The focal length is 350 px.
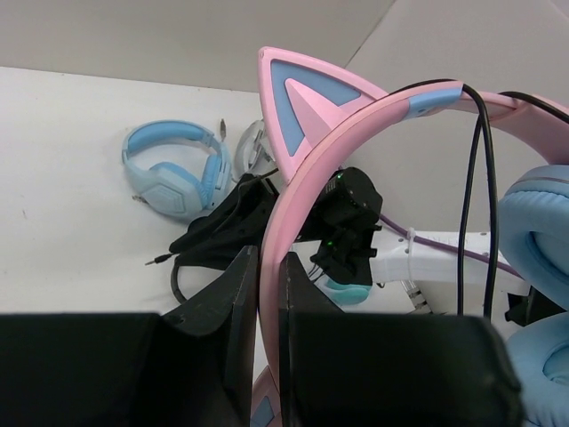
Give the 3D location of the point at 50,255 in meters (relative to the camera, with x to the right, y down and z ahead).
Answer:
(-0.344, 0.057, 0.508)

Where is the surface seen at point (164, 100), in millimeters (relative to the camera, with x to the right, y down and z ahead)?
(-271, -263, 784)

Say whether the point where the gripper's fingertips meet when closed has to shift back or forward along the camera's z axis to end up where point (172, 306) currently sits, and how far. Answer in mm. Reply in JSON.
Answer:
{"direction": "forward", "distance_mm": 410}

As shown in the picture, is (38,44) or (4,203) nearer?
(4,203)

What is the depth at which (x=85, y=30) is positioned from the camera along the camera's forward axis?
2.068 feet

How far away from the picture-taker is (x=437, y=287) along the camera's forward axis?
2.874ft

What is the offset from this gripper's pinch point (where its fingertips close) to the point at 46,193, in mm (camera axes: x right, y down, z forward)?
(-372, -54, 401)

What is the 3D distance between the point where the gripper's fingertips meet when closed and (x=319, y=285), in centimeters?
56.0

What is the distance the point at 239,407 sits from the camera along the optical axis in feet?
0.25

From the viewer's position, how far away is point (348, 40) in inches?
37.17

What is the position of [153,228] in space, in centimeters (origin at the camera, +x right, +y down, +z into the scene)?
(-23.0, 2.0, 61.2)

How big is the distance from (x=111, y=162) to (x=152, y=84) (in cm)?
25.1

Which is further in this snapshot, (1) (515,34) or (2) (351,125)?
(1) (515,34)

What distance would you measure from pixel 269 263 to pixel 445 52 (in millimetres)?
877

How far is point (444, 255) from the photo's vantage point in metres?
0.41

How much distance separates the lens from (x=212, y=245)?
1.292 feet

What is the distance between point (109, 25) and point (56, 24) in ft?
0.28

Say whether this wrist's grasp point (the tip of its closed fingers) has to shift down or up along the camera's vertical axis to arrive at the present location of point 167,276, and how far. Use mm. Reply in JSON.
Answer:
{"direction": "down", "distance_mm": 82}

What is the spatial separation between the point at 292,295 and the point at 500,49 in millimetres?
853

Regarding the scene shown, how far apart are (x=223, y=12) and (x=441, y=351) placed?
81.8cm

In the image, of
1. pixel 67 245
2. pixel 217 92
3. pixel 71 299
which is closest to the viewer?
pixel 71 299

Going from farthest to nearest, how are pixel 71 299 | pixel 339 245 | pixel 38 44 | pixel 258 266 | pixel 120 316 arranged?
pixel 38 44, pixel 71 299, pixel 339 245, pixel 258 266, pixel 120 316

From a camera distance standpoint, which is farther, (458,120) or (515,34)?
(458,120)

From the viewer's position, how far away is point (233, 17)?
73.2cm

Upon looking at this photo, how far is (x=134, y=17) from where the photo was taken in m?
0.65

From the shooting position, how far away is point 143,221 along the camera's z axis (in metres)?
0.61

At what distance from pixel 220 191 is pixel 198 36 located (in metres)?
0.36
